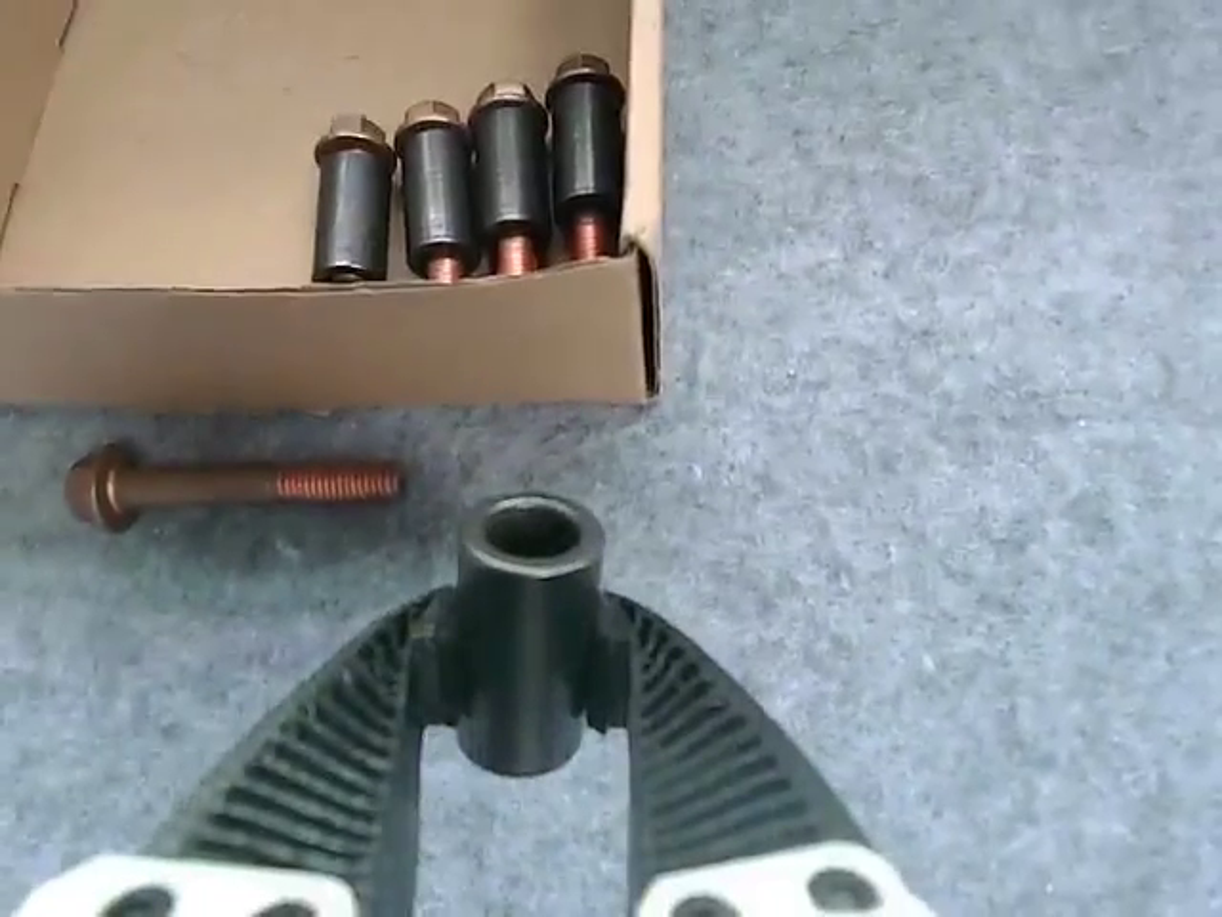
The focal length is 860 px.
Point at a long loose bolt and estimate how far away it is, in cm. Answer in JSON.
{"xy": [231, 484], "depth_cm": 20.3}
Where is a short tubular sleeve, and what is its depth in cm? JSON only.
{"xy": [526, 633], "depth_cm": 10.8}
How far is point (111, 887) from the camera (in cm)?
7.1
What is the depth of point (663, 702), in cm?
10.2
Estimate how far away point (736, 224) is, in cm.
23.9
